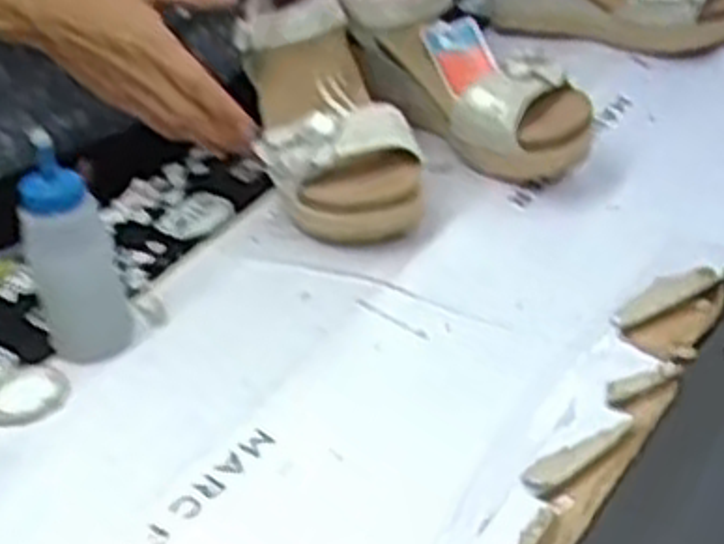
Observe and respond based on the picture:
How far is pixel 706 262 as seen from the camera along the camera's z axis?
0.72 metres

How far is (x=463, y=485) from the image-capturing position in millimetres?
624

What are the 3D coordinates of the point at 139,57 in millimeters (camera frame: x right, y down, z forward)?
(-155, -150, 848)

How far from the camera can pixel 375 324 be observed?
72.3 centimetres

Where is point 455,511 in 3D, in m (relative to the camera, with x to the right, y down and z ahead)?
(0.048, 0.122, 0.615)

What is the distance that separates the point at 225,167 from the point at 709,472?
46.1 centimetres

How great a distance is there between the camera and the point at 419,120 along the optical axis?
2.943 feet

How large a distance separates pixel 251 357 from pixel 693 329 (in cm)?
25.7

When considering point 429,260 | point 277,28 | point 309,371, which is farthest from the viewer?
point 277,28

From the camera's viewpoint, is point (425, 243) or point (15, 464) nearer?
point (15, 464)

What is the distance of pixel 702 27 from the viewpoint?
0.96m

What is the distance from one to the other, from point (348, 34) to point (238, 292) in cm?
23.7

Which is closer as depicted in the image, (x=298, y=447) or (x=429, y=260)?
(x=298, y=447)

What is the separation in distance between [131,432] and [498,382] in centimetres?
20.4

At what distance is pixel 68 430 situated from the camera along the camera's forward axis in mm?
674

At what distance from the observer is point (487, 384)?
678 millimetres

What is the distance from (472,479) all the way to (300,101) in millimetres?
356

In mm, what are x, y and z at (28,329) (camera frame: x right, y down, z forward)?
(-208, 36, 767)

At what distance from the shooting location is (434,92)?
875 mm

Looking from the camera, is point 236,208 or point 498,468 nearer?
point 498,468

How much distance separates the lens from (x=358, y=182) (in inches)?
30.81

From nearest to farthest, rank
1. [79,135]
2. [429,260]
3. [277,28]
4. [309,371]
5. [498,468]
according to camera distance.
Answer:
[498,468], [309,371], [429,260], [277,28], [79,135]

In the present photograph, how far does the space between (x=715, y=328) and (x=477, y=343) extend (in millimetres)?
137
